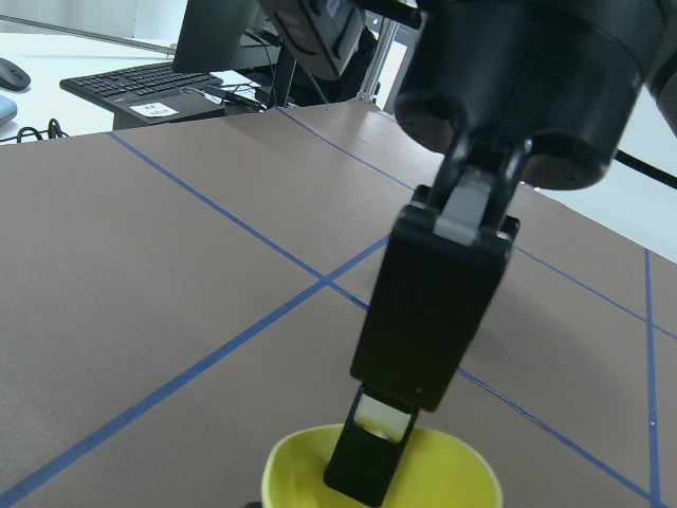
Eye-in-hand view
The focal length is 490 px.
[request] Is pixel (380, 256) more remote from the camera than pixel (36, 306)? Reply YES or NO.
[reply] YES.
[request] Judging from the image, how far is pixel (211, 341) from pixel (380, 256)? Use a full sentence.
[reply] Between pixel (211, 341) and pixel (380, 256), the distance is 30.1cm.
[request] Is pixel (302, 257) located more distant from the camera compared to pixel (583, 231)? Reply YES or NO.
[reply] NO.
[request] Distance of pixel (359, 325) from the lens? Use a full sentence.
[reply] Relative to the camera, pixel (359, 325) sits at a depth of 54.2cm.
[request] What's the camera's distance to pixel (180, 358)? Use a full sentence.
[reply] Pixel (180, 358) is at a depth of 42.3cm.
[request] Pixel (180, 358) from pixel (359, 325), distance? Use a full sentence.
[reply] A straight line from pixel (180, 358) to pixel (359, 325) would be 19.9cm long.
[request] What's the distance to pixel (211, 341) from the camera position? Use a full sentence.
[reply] Looking through the camera, pixel (211, 341) is about 45.1cm away.
